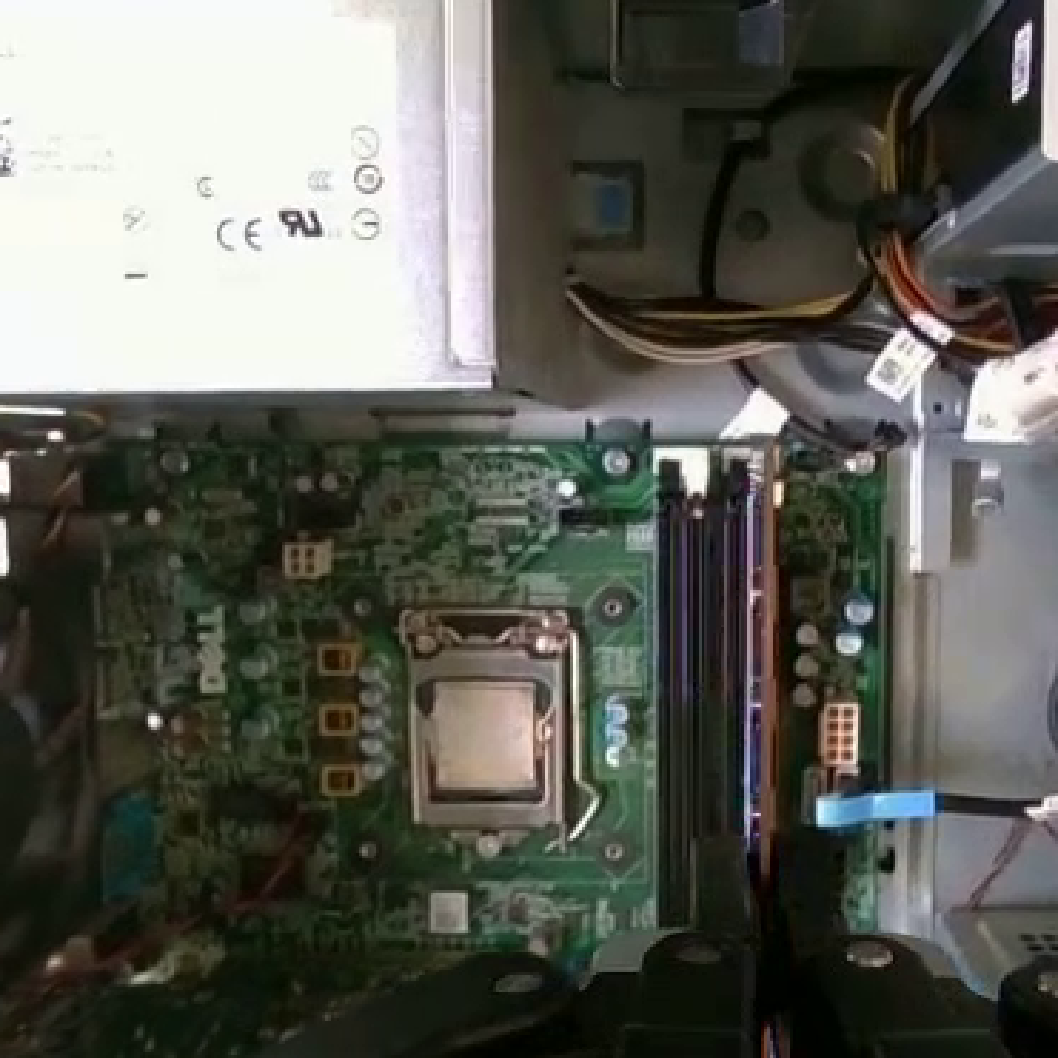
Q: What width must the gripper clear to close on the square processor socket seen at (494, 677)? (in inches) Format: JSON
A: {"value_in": 1.9}
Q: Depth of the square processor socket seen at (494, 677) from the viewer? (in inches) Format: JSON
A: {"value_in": 13.3}
